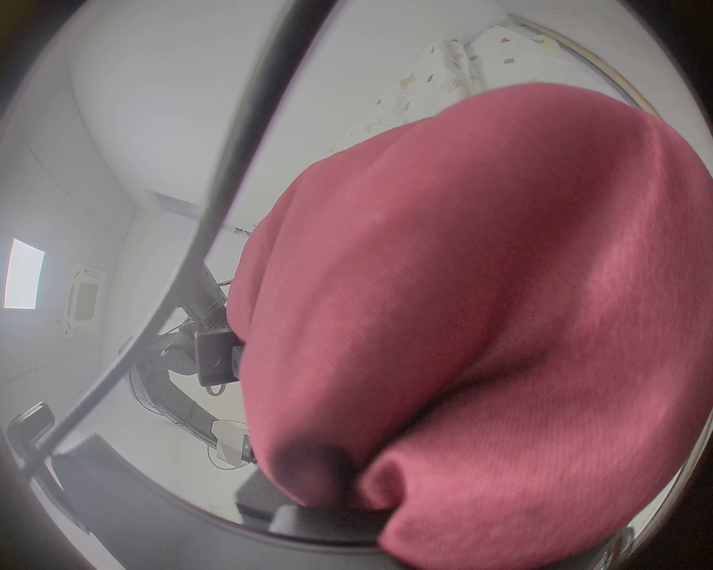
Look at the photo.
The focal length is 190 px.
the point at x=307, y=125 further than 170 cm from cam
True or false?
False.

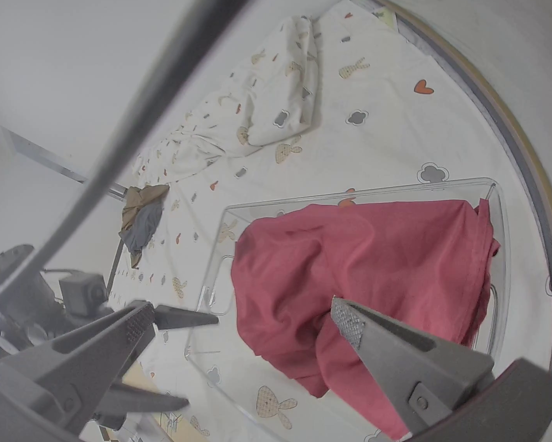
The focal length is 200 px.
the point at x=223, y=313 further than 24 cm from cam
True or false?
True.

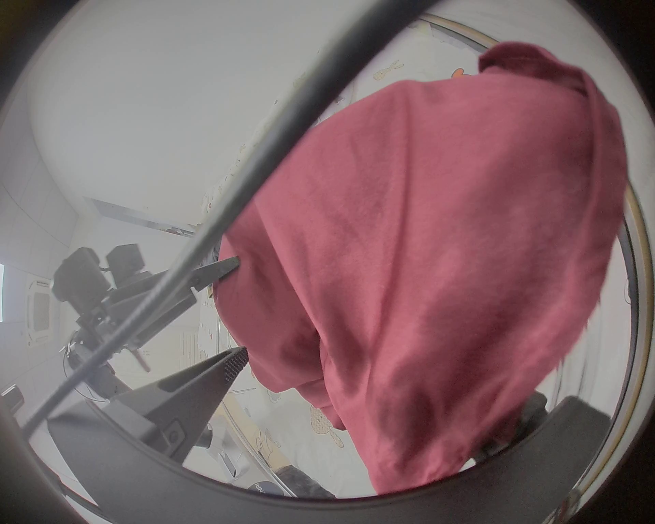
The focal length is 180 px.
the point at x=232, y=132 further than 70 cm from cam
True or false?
True.

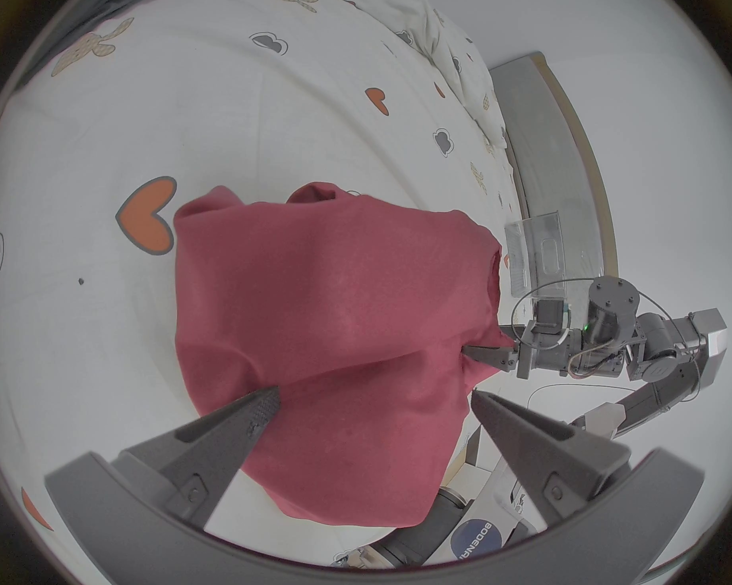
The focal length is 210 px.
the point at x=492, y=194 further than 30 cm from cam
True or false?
True.

